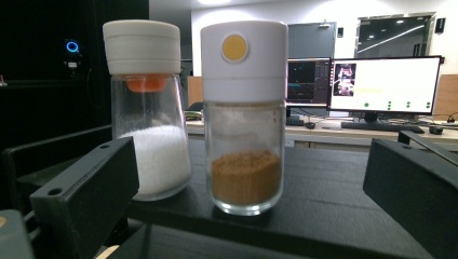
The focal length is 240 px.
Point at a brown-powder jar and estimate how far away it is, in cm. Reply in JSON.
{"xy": [245, 114], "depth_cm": 15.7}
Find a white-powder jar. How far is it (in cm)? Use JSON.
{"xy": [147, 108], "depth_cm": 19.1}
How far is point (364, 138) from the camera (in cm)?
132.3
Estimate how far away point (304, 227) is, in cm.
16.5
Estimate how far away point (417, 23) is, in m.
2.558
